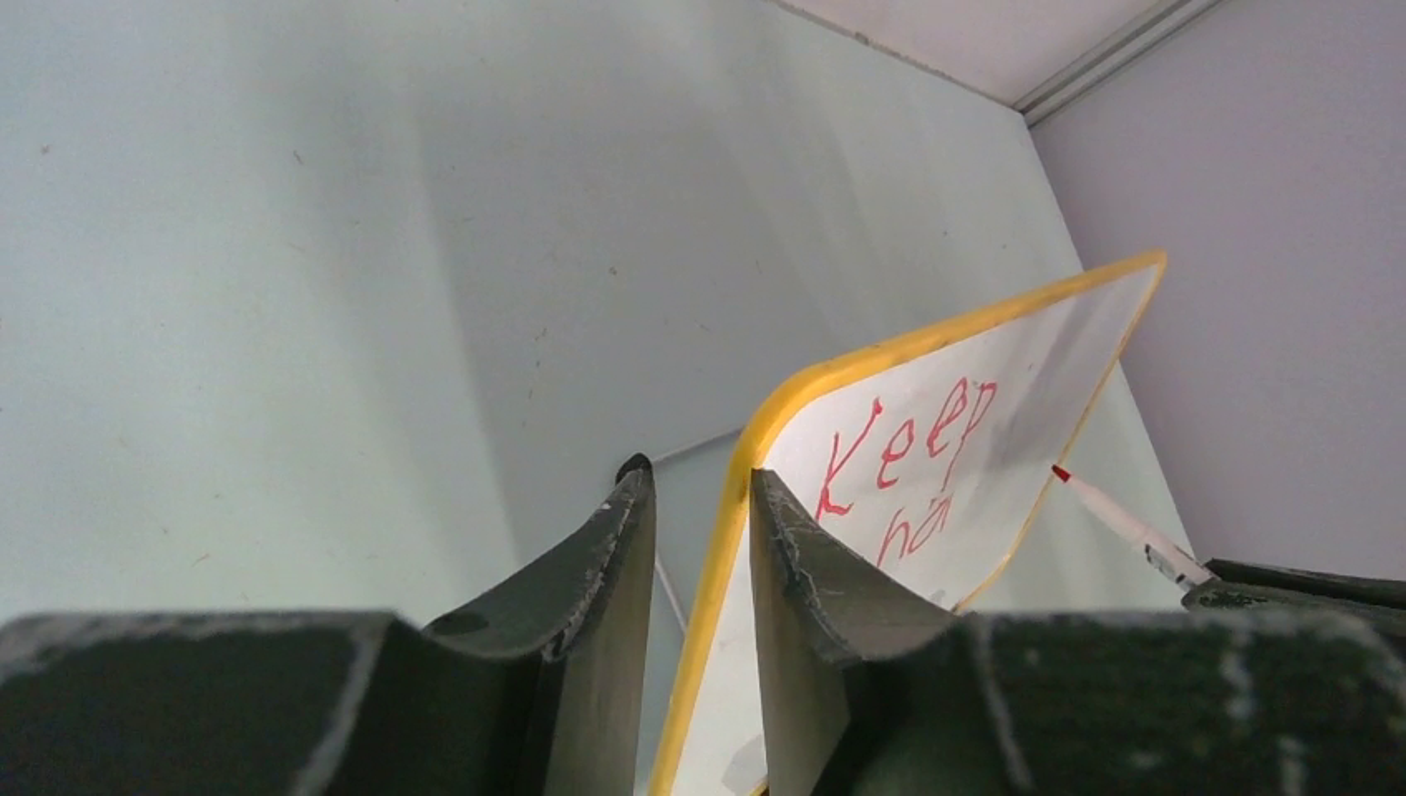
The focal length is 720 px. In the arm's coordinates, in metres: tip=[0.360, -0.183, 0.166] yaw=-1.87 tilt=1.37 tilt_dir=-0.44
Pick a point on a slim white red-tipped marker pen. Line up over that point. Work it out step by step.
Slim white red-tipped marker pen: at (1174, 563)
Spot straight below the gripper: (458, 604)
Gap right in the picture ≈ 0.180 m
Gap up in the picture ≈ 0.005 m
Picture right, in the arm's axes = (cos(yaw), sin(yaw)) = (cos(-1.87), sin(-1.87)) = (-0.295, -0.956)
Picture up, in the arm's axes = (-sin(yaw), cos(yaw)) = (0.956, -0.295)
Move = gap right × picture right + gap up × picture up = 0.180 × (-0.295, -0.956) + 0.005 × (0.956, -0.295) = (-0.048, -0.174) m
Goal = tip + move = (0.360, -0.183) + (-0.048, -0.174) = (0.312, -0.357) m
Length of the move = √((-0.048)² + (-0.174)²) = 0.180 m
Lined up before moving (within 0.02 m)? 0.180 ≥ 0.02, so no
